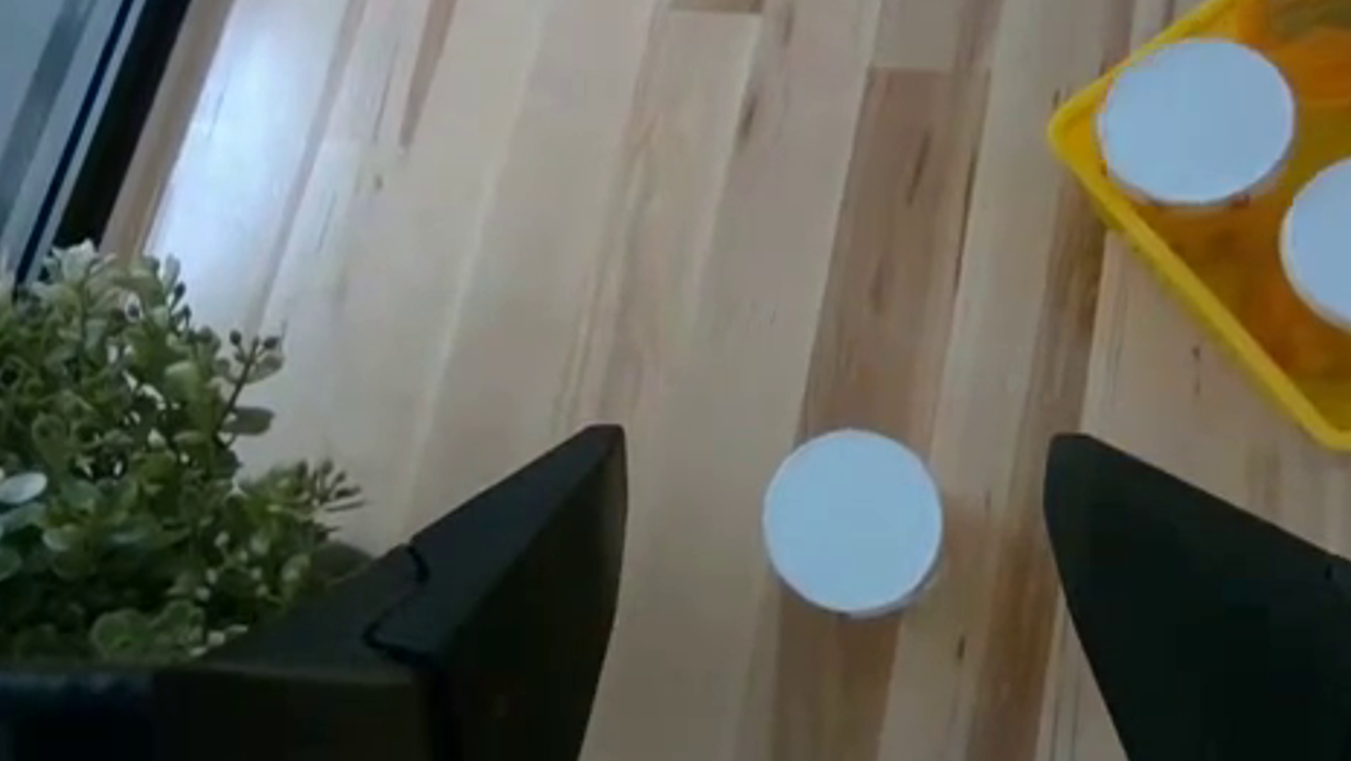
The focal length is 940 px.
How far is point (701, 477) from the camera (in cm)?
31.1
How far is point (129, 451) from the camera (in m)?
0.193
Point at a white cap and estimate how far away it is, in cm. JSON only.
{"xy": [852, 498], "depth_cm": 23.4}
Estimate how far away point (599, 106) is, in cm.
36.0
